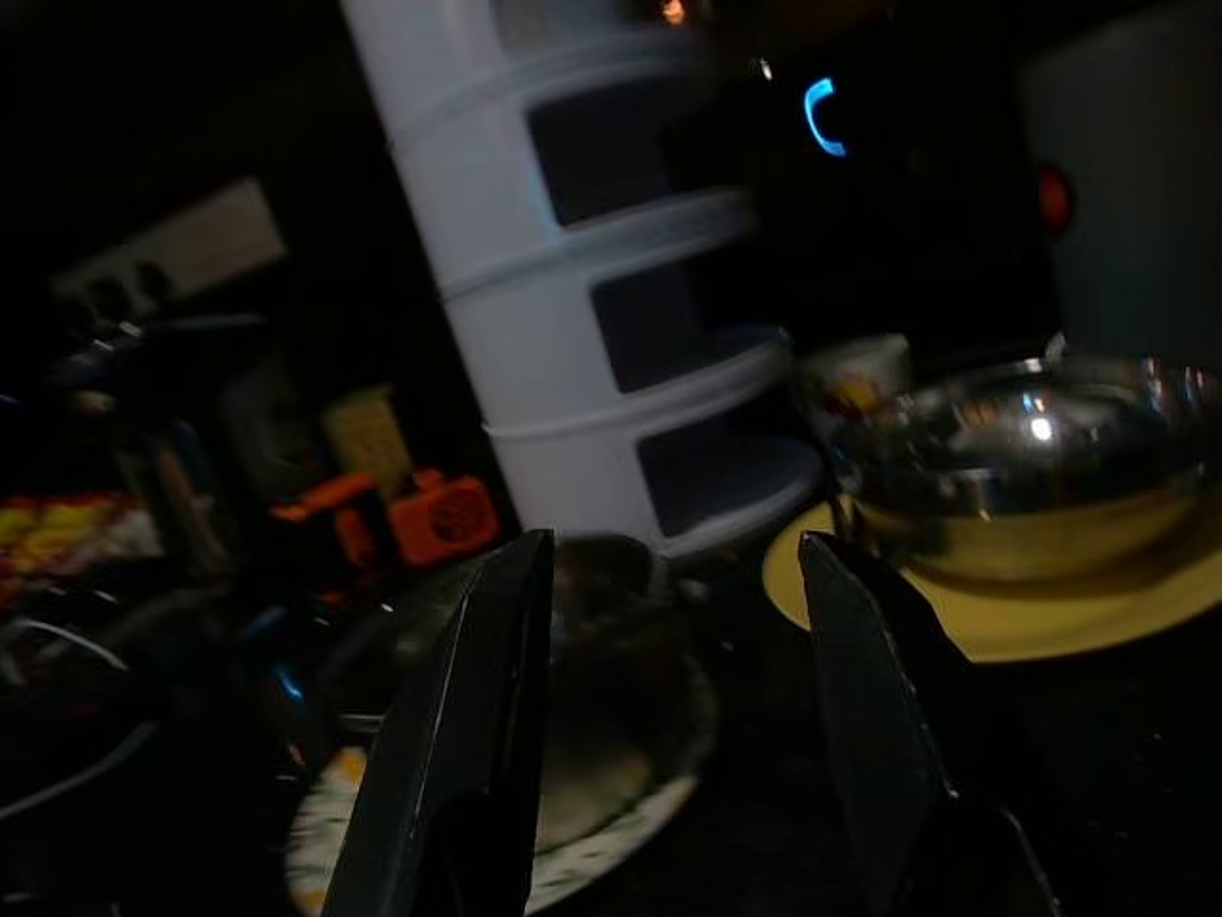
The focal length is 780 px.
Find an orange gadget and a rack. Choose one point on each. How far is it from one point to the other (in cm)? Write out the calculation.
Orange gadget: at (401, 526), depth ≈ 64.1 cm
Rack: at (571, 285), depth ≈ 46.1 cm
Offset in the image plane ≈ 22.2 cm
Depth offset = 64.1 − 46.1 = 18.0 cm
Total distance = √(offset in the image plane² + depth offset²) = √(22.2² + 18.0²) = 28.6 cm
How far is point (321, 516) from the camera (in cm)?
64.5
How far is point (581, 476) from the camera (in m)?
0.50
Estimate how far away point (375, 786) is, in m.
0.07
